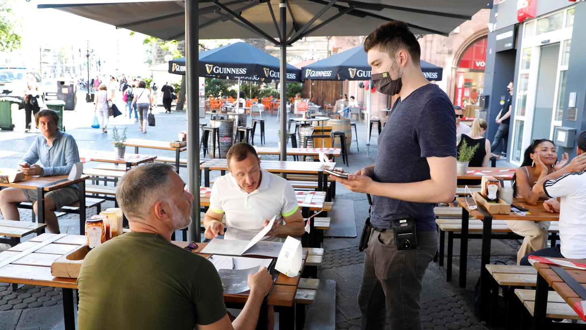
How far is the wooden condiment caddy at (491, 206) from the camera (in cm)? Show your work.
Edge pixels: (472, 197), (510, 209)
Physical size: about 32.5 cm
Size in the image = sqrt((510 - 472)^2 + (209 - 197)^2) = 40 px
Focal length: about 470 px
Depth = focal length * physical size / size in the image = 470 * 32.5 / 40 = 381.9 cm
